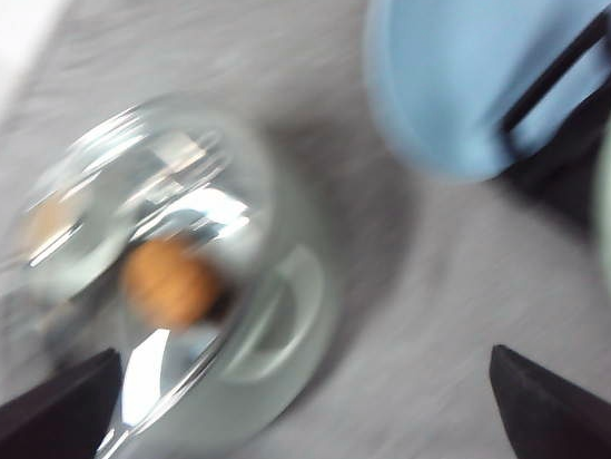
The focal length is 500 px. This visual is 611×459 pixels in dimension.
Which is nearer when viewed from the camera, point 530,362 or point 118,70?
point 530,362

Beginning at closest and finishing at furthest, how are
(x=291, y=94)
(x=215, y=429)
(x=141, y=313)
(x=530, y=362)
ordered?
(x=530, y=362)
(x=215, y=429)
(x=141, y=313)
(x=291, y=94)

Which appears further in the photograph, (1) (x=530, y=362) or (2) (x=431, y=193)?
(2) (x=431, y=193)

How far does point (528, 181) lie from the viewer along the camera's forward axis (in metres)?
0.357

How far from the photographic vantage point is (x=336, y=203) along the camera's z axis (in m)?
0.442

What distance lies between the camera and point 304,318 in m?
0.337

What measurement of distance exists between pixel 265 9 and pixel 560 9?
33.6 centimetres

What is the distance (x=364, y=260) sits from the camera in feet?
1.346

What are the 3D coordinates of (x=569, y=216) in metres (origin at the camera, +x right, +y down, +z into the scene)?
(0.182, -0.009, 0.349)

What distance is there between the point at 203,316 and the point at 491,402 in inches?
8.52

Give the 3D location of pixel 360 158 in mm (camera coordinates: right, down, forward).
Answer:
(49, -63, 450)

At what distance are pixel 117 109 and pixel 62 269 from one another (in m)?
0.383

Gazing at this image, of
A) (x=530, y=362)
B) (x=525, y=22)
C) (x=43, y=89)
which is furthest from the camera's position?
(x=43, y=89)

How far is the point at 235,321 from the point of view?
0.289m

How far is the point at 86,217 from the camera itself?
1.044ft

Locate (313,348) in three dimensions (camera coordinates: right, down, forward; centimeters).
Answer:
(0.6, 8.9, 37.5)

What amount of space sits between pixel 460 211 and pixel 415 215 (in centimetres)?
3.4

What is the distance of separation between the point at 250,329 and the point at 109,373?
0.643 ft

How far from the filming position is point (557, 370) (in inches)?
12.73

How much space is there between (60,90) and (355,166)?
0.485 meters

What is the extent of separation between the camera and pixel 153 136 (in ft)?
1.201

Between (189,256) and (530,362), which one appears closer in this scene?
(530,362)

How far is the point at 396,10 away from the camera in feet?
0.988
